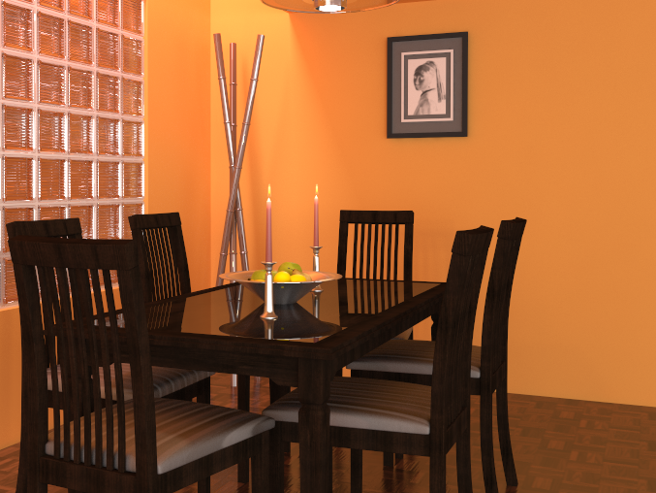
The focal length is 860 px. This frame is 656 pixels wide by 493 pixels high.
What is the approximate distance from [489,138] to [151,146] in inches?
58.0

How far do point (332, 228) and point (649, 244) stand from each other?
4.45 ft

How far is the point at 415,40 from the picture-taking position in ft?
12.6

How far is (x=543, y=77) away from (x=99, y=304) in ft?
8.70

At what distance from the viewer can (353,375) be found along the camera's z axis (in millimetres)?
2473

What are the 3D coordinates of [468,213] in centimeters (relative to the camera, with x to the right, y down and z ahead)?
(61, -14, 382)

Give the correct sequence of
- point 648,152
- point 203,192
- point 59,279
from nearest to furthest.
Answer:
point 59,279 → point 648,152 → point 203,192

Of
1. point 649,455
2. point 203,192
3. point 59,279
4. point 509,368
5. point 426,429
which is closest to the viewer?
point 59,279

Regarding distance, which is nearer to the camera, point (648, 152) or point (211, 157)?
point (648, 152)

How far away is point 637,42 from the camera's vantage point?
3.54m

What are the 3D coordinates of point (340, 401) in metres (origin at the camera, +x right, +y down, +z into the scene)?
(0.03, 0.34, 1.93)

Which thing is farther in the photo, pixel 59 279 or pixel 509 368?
pixel 509 368

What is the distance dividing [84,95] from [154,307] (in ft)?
4.50

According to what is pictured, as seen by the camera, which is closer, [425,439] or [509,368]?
[425,439]

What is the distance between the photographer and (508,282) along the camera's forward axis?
2.59 metres

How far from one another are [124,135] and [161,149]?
28cm

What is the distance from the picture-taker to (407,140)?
3.89m

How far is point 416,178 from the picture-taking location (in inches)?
153

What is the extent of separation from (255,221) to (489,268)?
1138 millimetres

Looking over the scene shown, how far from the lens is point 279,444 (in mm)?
1928

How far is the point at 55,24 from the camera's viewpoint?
3.08m

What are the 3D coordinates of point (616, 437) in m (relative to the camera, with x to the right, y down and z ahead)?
(1.02, 0.67, 3.18)

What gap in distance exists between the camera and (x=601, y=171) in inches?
143
